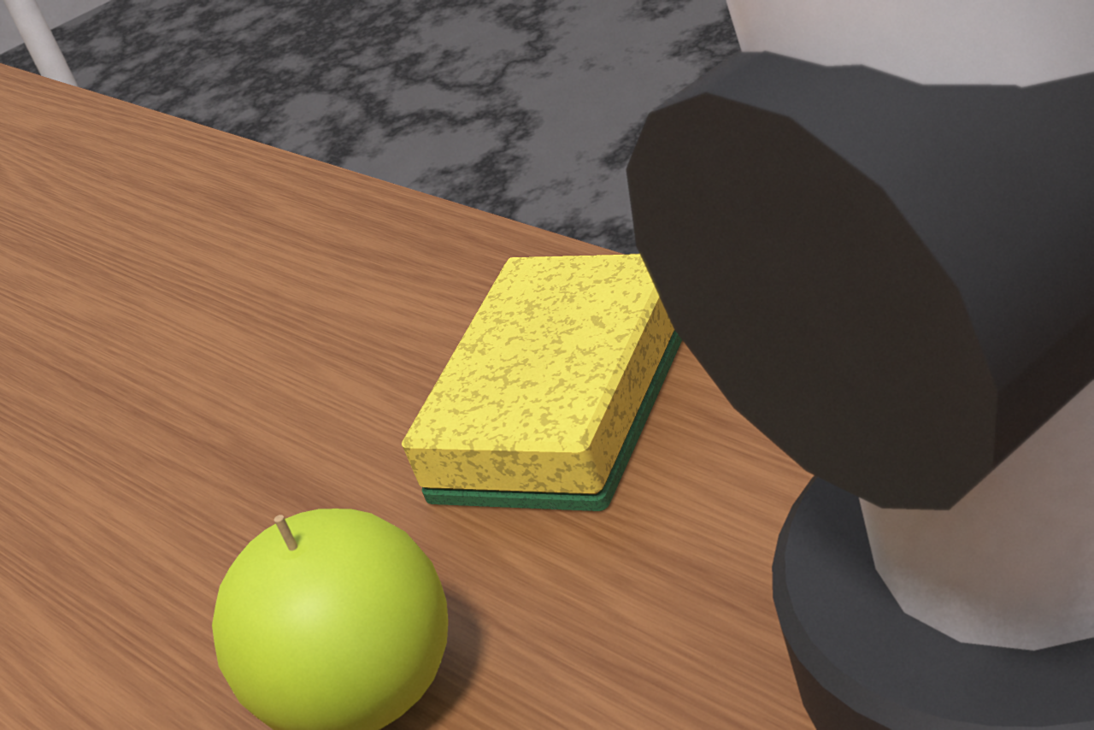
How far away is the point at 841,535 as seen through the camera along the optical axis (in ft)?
1.408

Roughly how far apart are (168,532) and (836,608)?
0.240 meters

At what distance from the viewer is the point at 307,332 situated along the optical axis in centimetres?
63.2

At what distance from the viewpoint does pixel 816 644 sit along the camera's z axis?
40.4 cm

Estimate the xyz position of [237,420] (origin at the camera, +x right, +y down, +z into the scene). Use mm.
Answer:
(-104, 19, 601)

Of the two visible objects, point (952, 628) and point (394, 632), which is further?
point (394, 632)

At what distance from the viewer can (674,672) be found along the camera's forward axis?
1.500 ft

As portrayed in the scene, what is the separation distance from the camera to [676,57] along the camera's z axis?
263.6 centimetres

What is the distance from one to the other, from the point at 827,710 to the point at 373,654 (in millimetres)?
112

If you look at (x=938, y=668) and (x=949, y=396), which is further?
(x=938, y=668)

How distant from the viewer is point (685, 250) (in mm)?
355

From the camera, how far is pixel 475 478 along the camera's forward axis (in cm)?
52.1

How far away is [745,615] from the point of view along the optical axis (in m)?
0.466

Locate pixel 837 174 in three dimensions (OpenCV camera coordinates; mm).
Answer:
(49, -32, 301)

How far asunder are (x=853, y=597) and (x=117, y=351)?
1.117 ft

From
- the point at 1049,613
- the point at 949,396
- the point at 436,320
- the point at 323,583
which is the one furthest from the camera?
the point at 436,320

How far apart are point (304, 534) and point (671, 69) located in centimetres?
222.4

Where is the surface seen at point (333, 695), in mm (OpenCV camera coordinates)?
(-52, 81, 439)

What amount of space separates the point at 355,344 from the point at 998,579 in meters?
0.296

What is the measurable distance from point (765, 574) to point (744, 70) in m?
0.192

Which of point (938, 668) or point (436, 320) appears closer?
point (938, 668)

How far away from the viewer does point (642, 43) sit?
8.867 feet

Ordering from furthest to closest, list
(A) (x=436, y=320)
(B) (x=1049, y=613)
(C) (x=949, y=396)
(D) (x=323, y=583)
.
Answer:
(A) (x=436, y=320) > (D) (x=323, y=583) > (B) (x=1049, y=613) > (C) (x=949, y=396)
